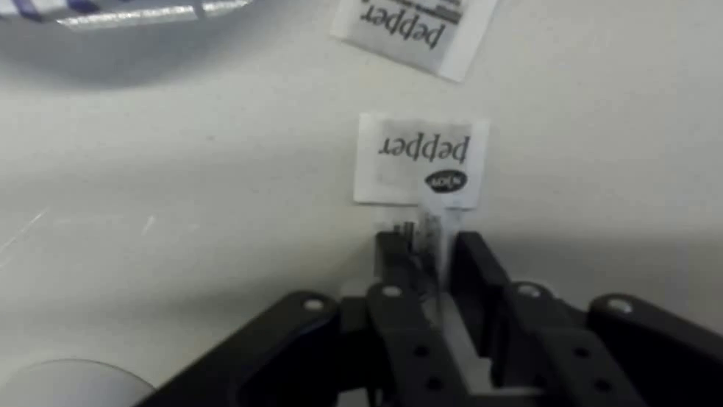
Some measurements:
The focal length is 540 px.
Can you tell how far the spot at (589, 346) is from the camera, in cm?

10.1 cm

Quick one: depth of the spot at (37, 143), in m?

0.153 m

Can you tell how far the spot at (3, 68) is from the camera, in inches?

5.7 in

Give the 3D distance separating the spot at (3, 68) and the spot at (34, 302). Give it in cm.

7.9 cm

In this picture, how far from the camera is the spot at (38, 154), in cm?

15.4 cm

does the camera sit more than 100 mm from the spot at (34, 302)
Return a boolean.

true

